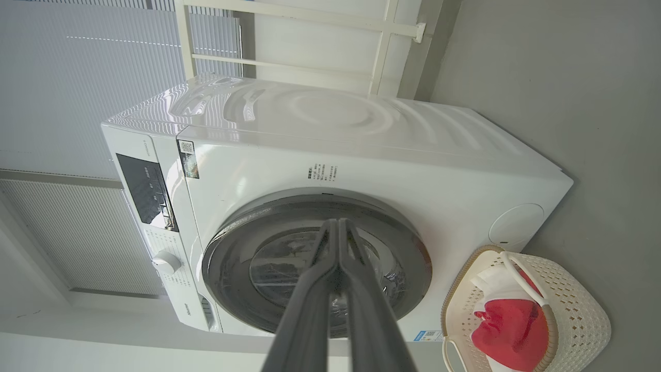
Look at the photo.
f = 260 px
how much deeper in the frame is pixel [305, 25] than the white dial @ [164, 262]
I need it in mm. No need to be exact. Return JSON. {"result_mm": 598}
Let me check the distance from the machine @ [362, 154] to the control panel @ [147, 190]. I need it in mm. No need to be exact. Return JSON. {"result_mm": 388}
At what distance from the camera does pixel [570, 152] appear (mm)? No need to be exact. Return JSON. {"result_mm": 481}
How far back from pixel [425, 71] is pixel [104, 223] along the optical axis (mm)? No need to be exact. Return JSON. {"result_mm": 657}
